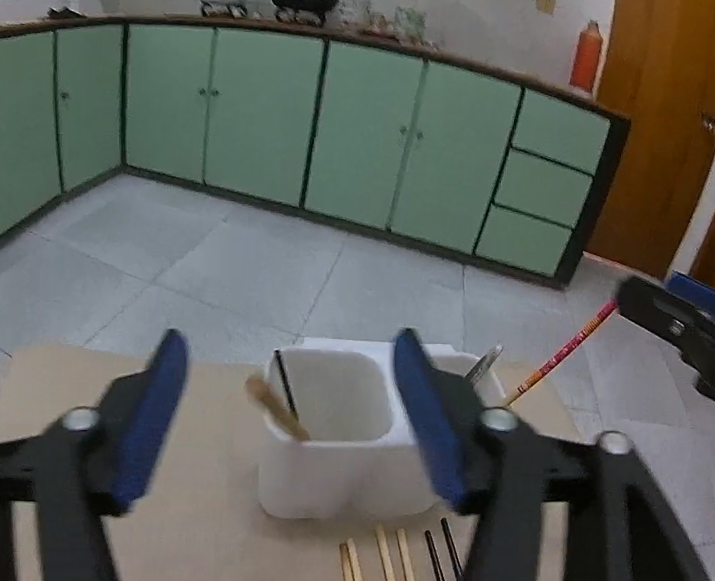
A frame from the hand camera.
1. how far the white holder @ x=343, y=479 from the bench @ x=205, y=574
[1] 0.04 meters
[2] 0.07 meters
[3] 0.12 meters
3
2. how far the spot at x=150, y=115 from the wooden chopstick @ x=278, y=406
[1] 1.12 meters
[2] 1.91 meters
2
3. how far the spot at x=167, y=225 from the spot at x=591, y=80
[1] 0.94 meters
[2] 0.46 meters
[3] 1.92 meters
3
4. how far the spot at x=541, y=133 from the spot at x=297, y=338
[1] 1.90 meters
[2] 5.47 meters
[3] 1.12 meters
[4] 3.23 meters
3
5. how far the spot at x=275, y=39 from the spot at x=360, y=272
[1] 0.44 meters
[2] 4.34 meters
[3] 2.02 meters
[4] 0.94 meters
4
